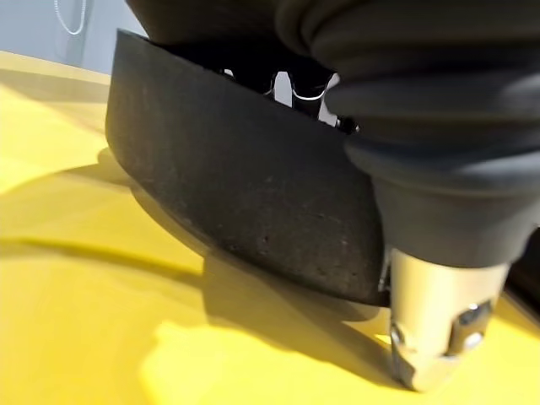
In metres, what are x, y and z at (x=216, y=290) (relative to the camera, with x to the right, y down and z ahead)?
(-0.021, 0.026, 0.093)

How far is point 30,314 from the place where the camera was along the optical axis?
66 millimetres

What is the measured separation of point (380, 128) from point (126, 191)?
0.120 metres

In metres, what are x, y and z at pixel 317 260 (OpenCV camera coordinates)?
(0.014, 0.015, 0.090)

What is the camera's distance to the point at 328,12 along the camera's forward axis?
52 mm

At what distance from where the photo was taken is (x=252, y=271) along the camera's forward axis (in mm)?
109

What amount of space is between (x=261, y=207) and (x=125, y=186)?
0.083 metres

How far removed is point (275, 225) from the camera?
0.300 ft

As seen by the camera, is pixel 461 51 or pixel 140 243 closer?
pixel 461 51

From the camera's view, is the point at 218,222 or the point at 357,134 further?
the point at 218,222

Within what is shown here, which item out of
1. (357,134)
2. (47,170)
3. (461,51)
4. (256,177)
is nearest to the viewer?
(461,51)

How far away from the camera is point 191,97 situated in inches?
3.54

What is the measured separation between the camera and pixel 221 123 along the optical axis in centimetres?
8.8

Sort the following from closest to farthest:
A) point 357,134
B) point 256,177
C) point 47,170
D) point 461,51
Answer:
point 461,51 < point 357,134 < point 256,177 < point 47,170

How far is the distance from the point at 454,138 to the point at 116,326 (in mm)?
91

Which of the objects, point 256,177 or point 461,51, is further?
point 256,177

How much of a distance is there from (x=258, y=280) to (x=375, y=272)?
44 millimetres

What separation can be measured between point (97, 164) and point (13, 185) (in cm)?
4.0

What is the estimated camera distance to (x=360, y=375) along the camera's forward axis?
82mm

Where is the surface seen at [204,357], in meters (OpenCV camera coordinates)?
(-0.019, 0.037, 0.071)

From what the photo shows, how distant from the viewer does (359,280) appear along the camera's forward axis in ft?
0.287

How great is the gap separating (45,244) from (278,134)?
8.4 centimetres

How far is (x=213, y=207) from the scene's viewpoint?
3.89 inches
